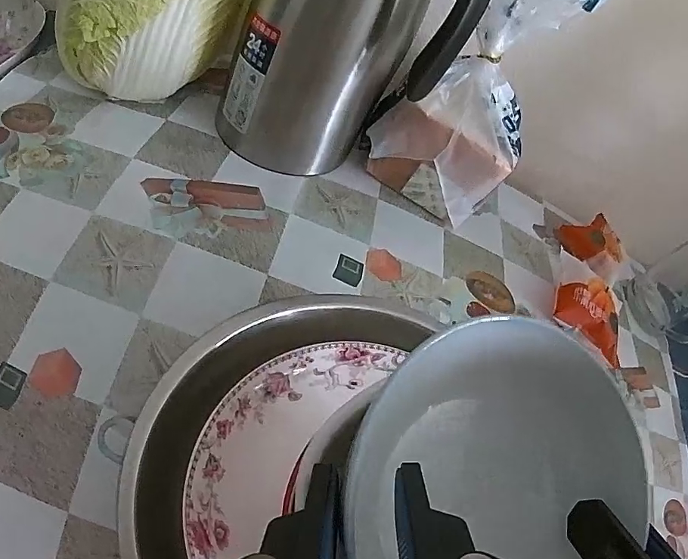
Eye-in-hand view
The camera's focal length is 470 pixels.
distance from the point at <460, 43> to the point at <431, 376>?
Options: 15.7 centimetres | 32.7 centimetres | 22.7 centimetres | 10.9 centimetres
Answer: 22.7 centimetres
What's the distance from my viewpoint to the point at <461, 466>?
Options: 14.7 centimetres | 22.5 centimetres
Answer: 14.7 centimetres
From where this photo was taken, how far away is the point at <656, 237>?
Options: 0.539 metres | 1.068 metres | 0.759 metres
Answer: 0.539 metres
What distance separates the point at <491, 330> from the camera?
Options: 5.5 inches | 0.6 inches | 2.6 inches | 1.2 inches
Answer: 5.5 inches
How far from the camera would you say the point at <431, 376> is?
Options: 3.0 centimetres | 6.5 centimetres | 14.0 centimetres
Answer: 14.0 centimetres
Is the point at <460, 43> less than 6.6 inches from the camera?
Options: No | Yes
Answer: No
